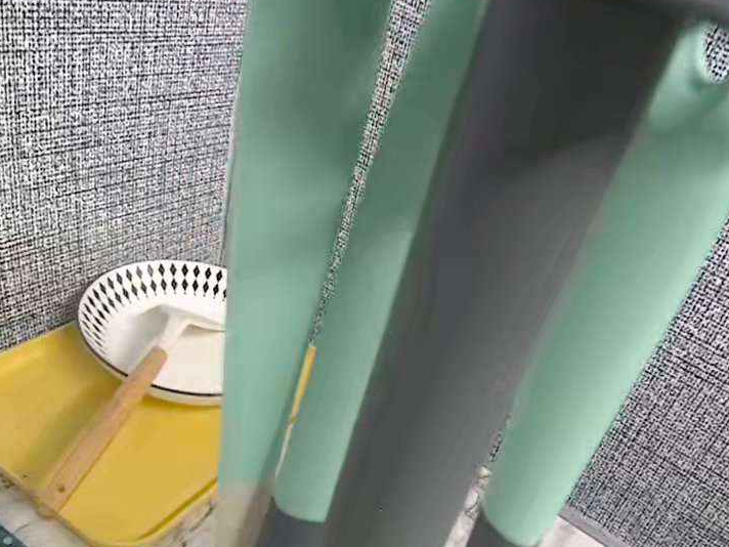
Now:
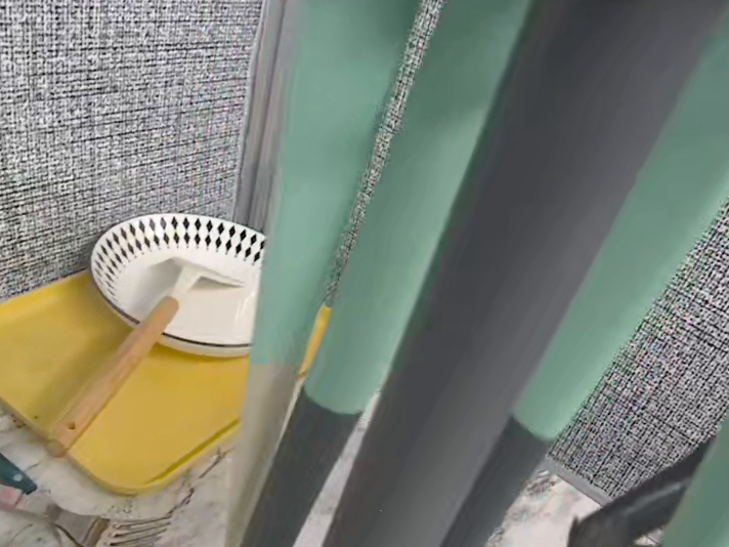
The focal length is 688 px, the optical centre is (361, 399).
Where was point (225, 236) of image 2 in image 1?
[212, 280]
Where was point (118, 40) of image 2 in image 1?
[101, 96]
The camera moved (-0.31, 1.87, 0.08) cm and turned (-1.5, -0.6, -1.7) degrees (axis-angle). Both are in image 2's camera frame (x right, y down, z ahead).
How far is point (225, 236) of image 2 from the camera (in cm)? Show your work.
Same point in image 1: (212, 280)
Lens distortion: small, but non-square pixels can throw off triangulation
Depth ≈ 66.4 cm
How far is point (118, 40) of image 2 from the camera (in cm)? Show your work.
Same point in image 1: (101, 96)
Lens distortion: small, but non-square pixels can throw off triangulation
Depth ≈ 54.7 cm
